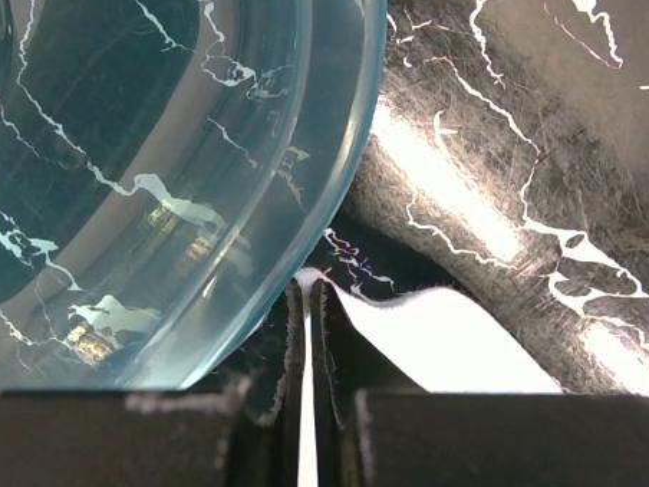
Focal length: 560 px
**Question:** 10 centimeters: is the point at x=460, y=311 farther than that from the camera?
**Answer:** yes

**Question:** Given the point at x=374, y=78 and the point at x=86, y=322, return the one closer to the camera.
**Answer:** the point at x=374, y=78

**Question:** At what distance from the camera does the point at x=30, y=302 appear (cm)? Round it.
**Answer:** 21 centimeters

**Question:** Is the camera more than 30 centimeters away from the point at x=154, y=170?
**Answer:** no

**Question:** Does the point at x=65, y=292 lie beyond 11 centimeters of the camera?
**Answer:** yes

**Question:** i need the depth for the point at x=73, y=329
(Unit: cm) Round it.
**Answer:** 21 centimeters

